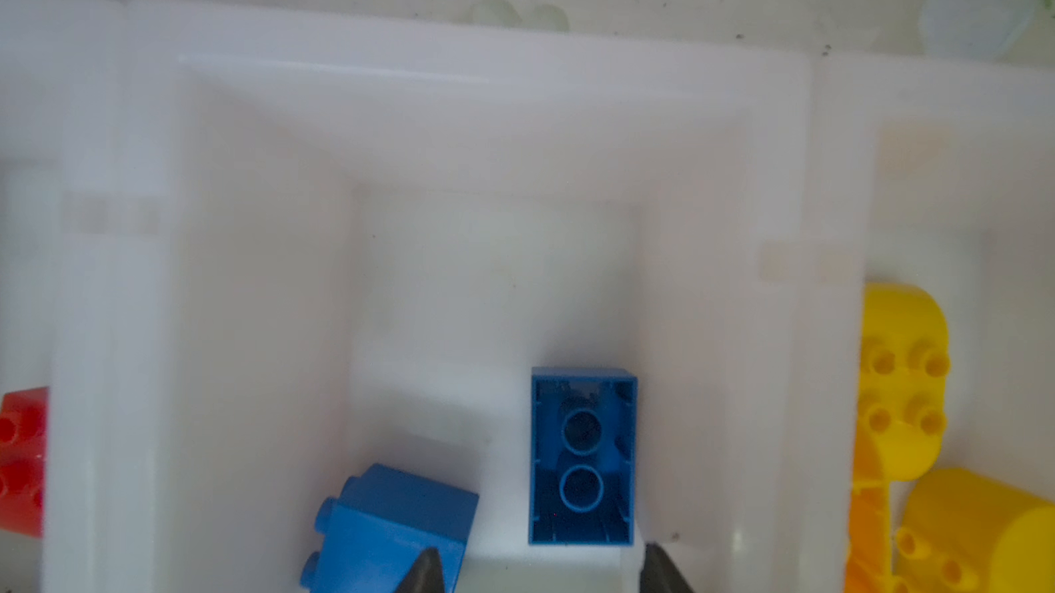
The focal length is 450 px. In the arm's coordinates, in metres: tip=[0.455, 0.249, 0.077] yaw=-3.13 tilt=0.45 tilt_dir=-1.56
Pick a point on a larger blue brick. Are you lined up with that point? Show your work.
Larger blue brick: pixel (583, 399)
Going straight down, the gripper lands at: (546, 485)
Gap right in the image: about 0.011 m
Gap up in the image: about 0.024 m
Image right, in the arm's axes = (cos(yaw), sin(yaw)) = (cos(-3.13), sin(-3.13)) = (-1.000, -0.012)
Image up, in the arm's axes = (-sin(yaw), cos(yaw)) = (0.012, -1.000)
Move = gap right * image right + gap up * image up = 0.011 * (-1.000, -0.012) + 0.024 * (0.012, -1.000) = (-0.011, -0.024) m
Goal = tip + move = (0.455, 0.249) + (-0.011, -0.024) = (0.444, 0.225) m
Length of the move = sqrt((-0.011)^2 + (-0.024)^2) = 0.026 m
Lined up (within 0.02 m)? 0.026 >= 0.02, so no
